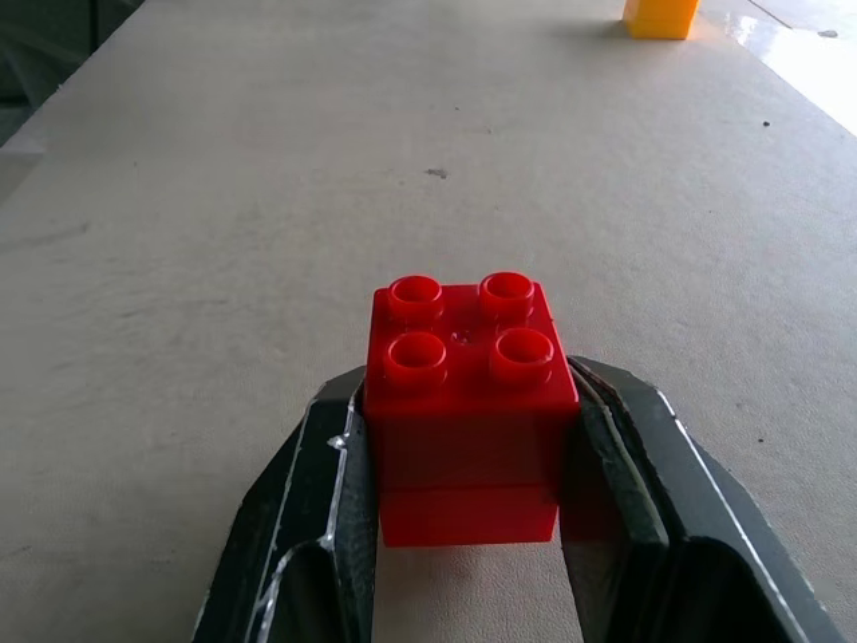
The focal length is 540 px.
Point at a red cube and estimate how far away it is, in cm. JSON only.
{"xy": [472, 405], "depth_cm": 7.4}
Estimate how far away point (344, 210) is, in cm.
17.7
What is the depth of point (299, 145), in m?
0.207
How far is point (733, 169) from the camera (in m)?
0.187
